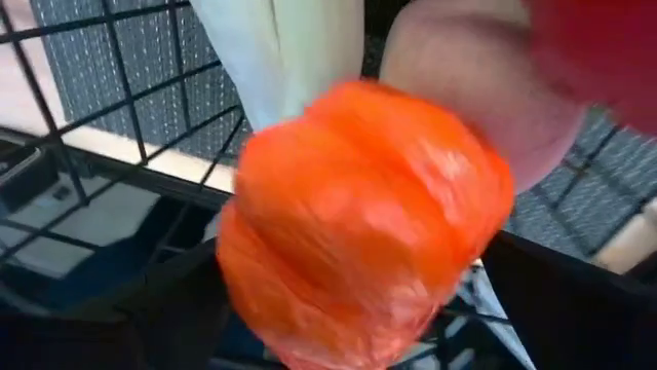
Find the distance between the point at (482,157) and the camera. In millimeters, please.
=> 80 mm
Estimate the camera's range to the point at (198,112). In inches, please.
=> 8 in
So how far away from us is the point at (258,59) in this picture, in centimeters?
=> 11 cm
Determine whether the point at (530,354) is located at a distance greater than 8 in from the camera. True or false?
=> False
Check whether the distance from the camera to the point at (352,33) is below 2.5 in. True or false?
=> False
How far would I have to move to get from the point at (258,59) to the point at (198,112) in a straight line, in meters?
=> 0.11 m
